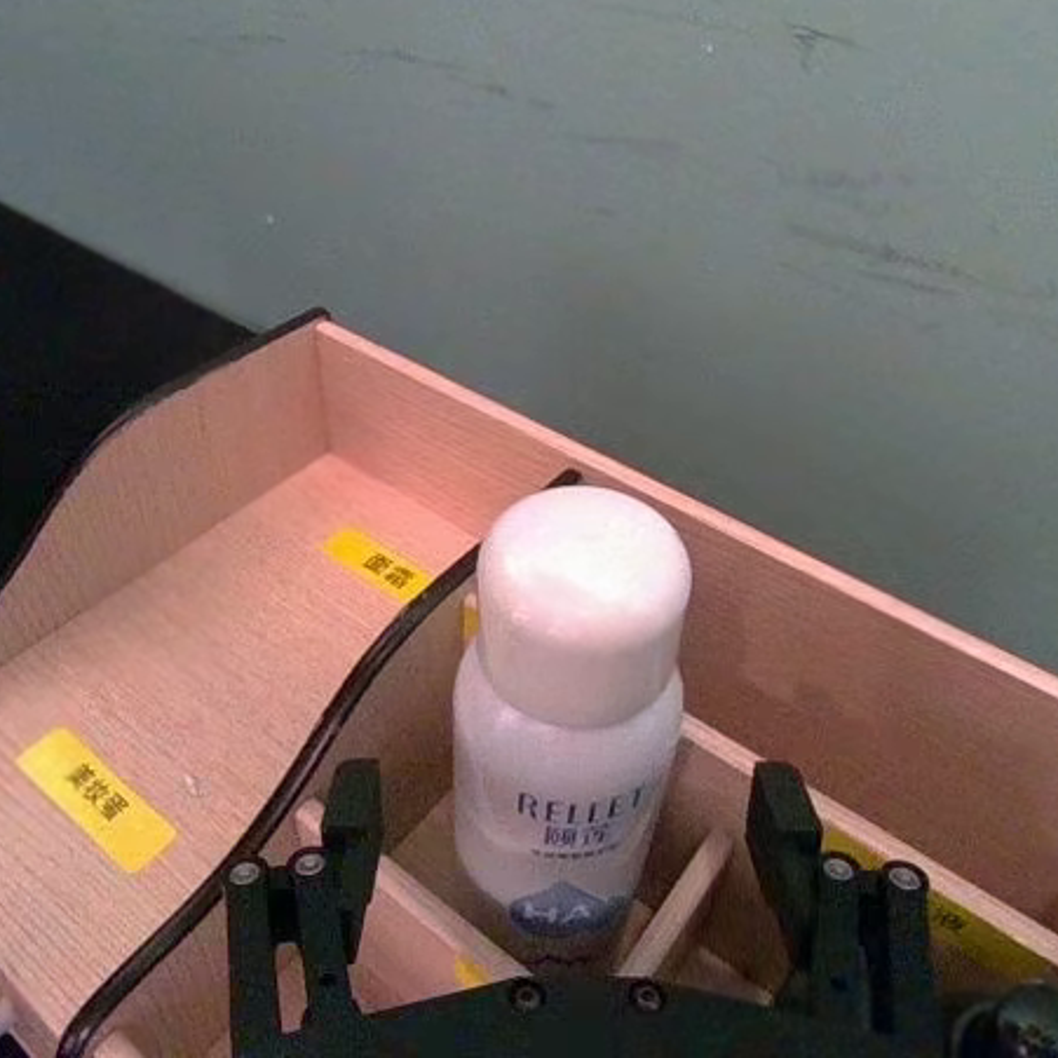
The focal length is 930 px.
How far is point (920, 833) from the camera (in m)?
0.249
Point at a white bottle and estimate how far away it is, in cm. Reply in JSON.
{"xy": [568, 681], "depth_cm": 14.7}
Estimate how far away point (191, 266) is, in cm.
56.2
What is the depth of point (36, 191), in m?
0.633
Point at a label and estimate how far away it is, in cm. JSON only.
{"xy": [73, 777], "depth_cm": 23.4}
